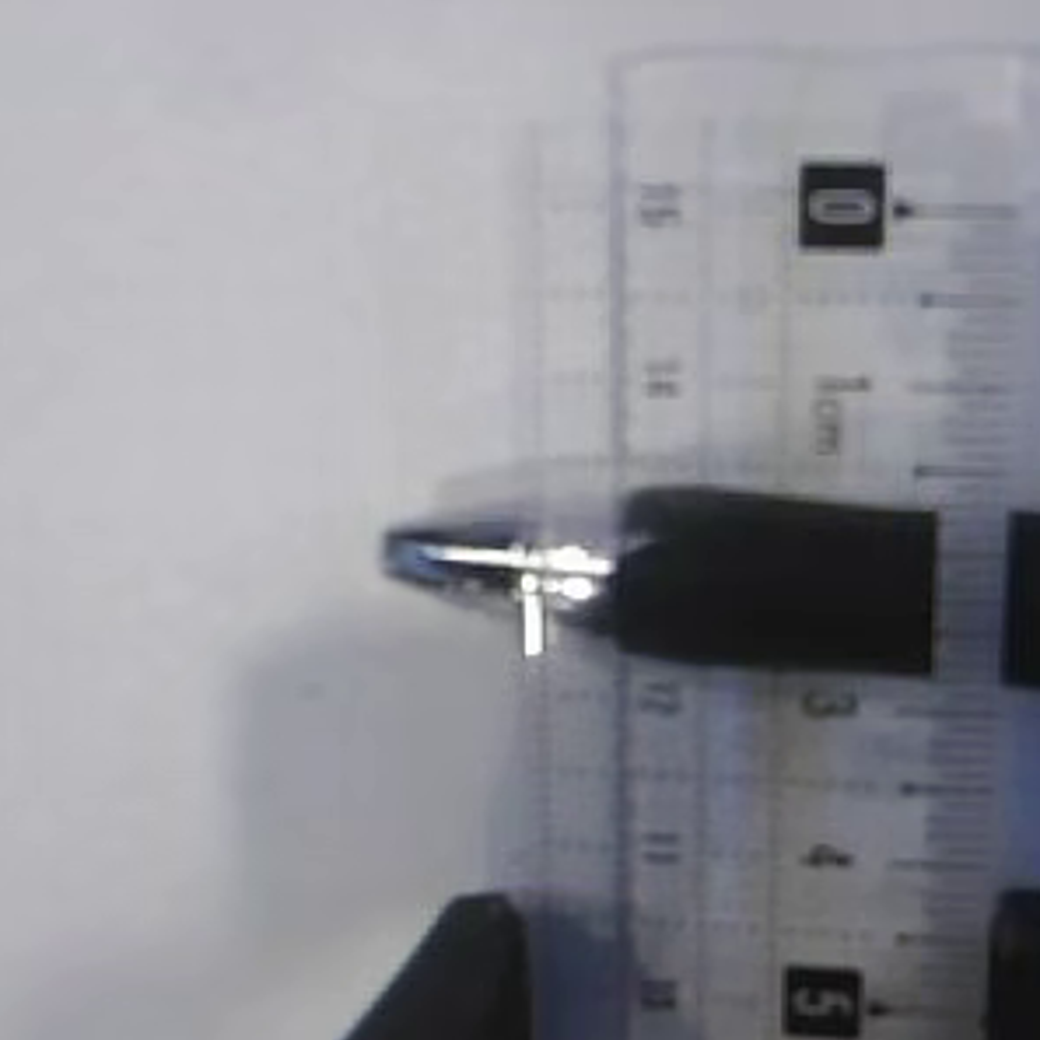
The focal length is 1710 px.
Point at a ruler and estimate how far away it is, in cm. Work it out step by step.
Position in the image: (803, 281)
Edge pixels: (537, 761), (1038, 778)
Size in the image = √((1038 − 537)² + (778 − 761)²) = 501 px
Physical size ≈ 3.4 cm
Depth = focal length × physical size / size in the image = 1710 × 3.4 / 501 = 11.6 cm
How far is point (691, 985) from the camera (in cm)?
11.4
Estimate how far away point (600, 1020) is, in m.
0.116
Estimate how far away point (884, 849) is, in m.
0.111
